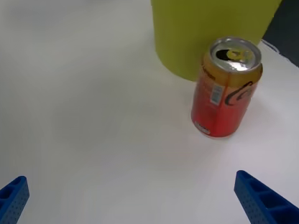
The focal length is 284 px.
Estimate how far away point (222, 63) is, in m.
0.288
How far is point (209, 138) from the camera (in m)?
0.375
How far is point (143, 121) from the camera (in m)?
0.400
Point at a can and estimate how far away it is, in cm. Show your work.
Pixel: (225, 96)
Edges: (199, 75), (250, 98)
Size in pixels = √((250 - 199)² + (98 - 75)²) = 56 px
True size ≈ 6.1 cm
Distance from the camera = focal length · true size / size in pixels = 284 · 6.1 / 56 = 30.9 cm
